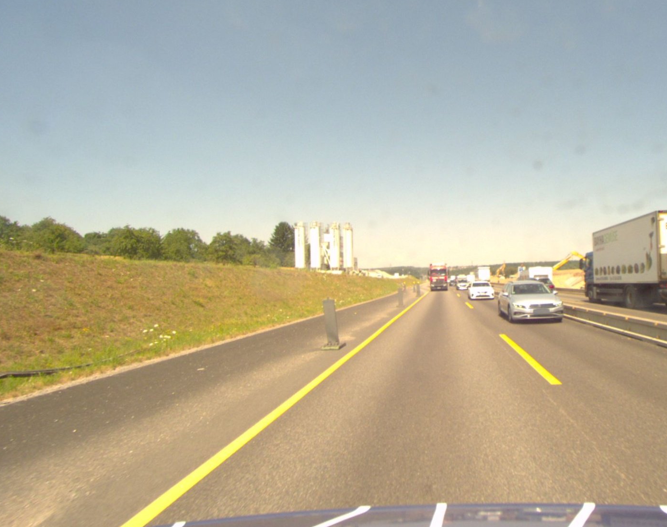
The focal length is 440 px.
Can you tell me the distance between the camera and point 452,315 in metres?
19.7

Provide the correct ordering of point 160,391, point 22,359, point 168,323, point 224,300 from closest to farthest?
point 160,391 < point 22,359 < point 168,323 < point 224,300

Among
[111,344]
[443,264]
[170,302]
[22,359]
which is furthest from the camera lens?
[443,264]

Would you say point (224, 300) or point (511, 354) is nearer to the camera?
point (511, 354)

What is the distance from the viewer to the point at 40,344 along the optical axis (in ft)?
43.6

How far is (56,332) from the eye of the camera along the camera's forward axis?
1425cm

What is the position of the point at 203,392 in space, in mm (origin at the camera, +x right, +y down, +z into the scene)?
(-1990, 2135, 7837)

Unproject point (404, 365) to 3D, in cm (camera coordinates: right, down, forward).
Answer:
(147, 205, 855)

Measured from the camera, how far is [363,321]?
62.4 ft

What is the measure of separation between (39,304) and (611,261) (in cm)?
2226

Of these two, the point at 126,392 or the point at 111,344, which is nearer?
the point at 126,392

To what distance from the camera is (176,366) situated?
1086cm

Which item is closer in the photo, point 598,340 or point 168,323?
point 598,340

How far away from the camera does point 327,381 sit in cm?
808

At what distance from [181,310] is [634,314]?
18793 millimetres

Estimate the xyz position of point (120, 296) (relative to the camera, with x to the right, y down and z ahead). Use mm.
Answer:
(-7349, 1280, 18432)

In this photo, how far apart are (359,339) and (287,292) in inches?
825

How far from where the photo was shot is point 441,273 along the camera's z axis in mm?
60346

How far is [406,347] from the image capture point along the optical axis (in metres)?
10.9

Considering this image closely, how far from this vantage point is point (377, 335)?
13760 mm

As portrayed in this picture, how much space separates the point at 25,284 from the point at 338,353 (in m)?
10.8

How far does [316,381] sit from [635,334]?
24.5 ft

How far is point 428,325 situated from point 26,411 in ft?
37.2
